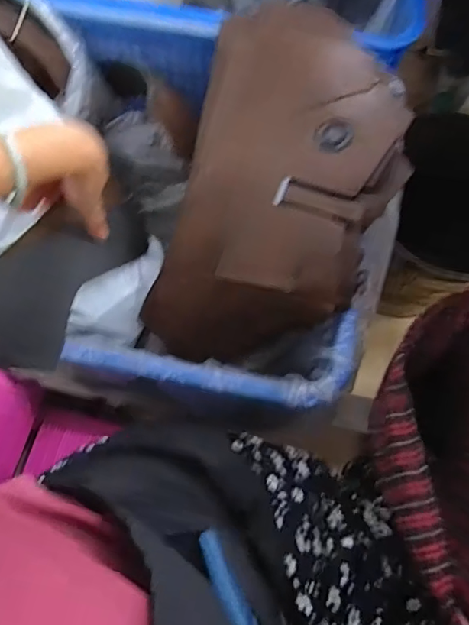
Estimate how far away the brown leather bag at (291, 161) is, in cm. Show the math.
Edge pixels: (320, 7), (220, 362)
Actual size ~ 37.7 cm
Apparent size = sqrt((320 - 220)**2 + (362 - 7)**2) = 369 px
Focal length ~ 520 px
Distance from the camera = focal length * actual size / apparent size = 520 * 37.7 / 369 = 53.1 cm
